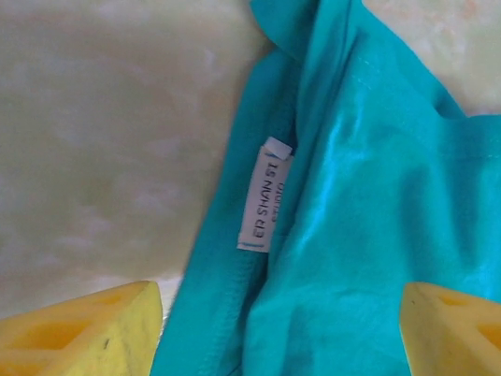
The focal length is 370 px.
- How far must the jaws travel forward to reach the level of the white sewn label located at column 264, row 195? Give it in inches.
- Roughly 1.9 inches
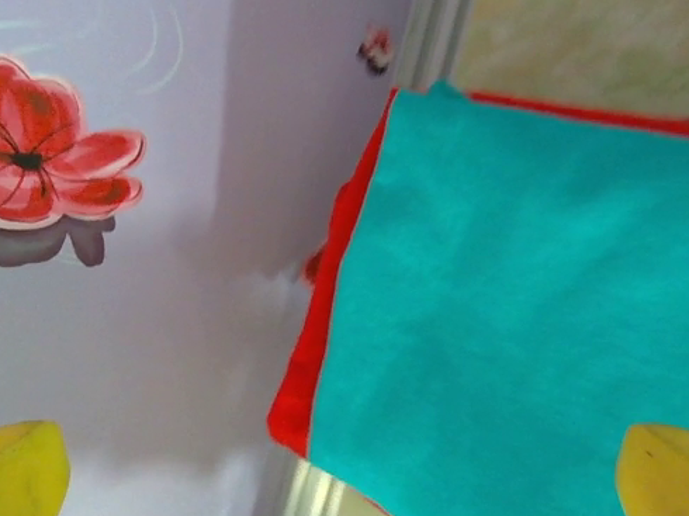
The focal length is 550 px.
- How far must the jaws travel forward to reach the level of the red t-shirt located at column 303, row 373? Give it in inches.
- Roughly 5.4 inches
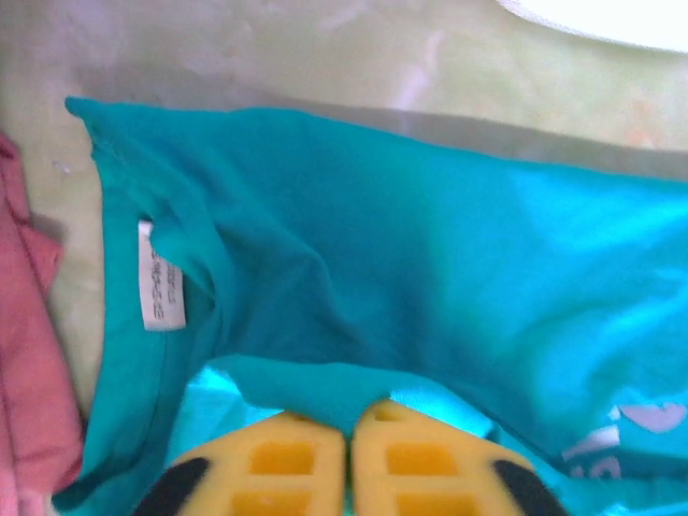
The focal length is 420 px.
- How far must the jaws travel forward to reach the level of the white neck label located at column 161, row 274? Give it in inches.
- Roughly 2.7 inches
